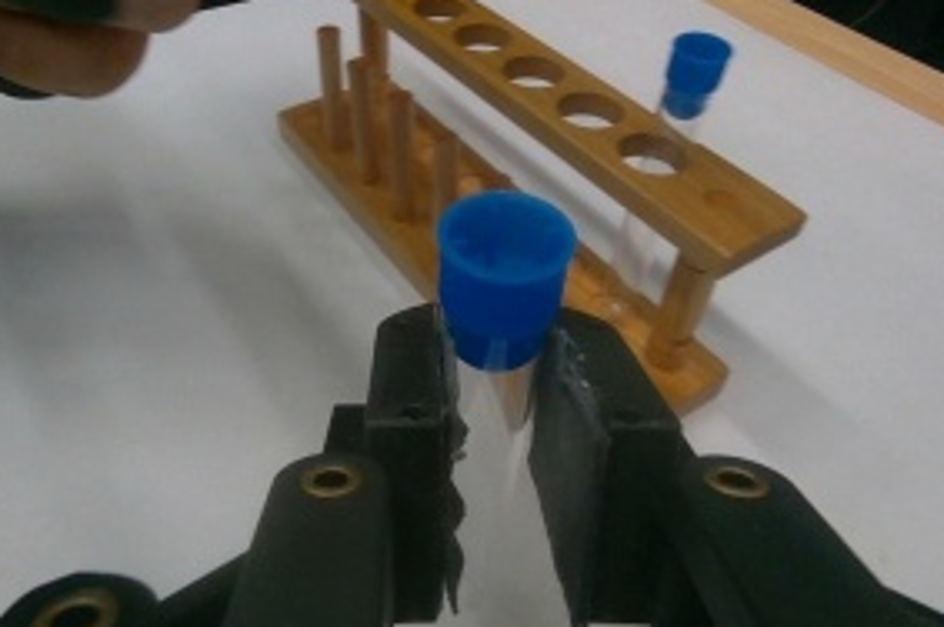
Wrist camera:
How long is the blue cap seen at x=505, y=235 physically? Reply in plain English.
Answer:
Probably 20 millimeters.
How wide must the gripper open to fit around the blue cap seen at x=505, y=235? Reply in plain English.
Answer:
I'd put it at 13 millimeters.
